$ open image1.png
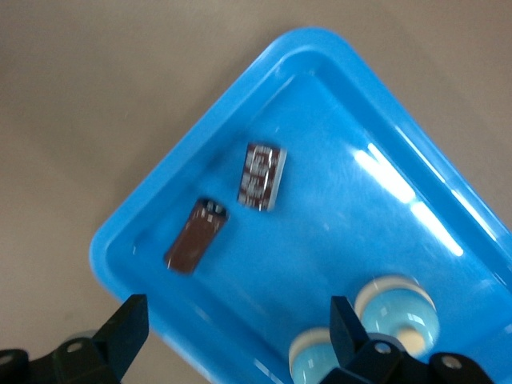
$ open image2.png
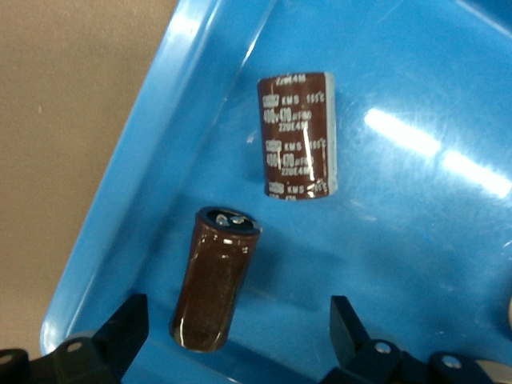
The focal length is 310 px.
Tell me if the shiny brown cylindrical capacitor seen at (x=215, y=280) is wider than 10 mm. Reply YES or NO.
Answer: YES
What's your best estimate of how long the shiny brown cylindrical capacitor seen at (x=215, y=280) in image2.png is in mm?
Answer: 65 mm
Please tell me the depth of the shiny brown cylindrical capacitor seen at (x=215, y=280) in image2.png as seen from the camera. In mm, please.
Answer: 128 mm
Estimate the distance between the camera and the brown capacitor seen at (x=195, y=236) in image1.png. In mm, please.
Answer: 239 mm
